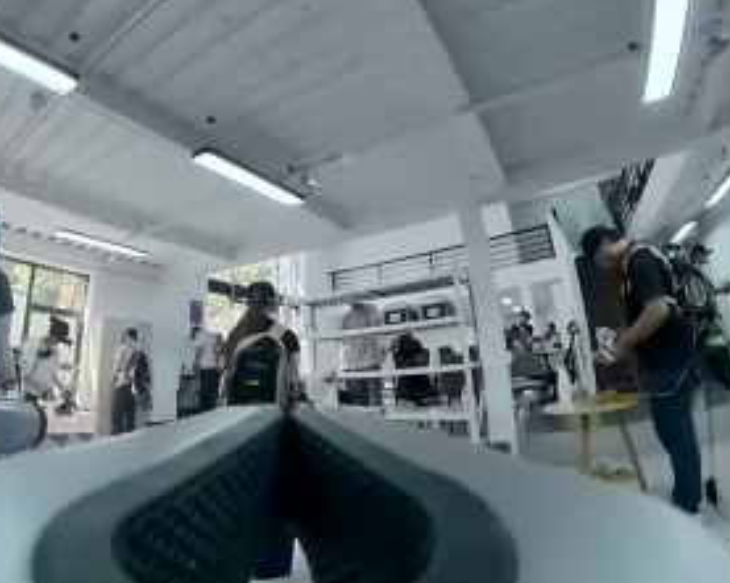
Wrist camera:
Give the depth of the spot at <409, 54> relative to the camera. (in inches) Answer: Depth: 85.2 in.
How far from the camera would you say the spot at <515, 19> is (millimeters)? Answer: The depth is 1947 mm.
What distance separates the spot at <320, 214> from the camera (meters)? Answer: Maybe 4.200 m.
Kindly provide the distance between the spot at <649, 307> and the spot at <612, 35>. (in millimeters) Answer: The distance is about 1725 mm.
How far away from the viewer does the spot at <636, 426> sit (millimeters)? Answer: About 3169 mm.
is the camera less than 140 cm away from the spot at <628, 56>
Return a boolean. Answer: False
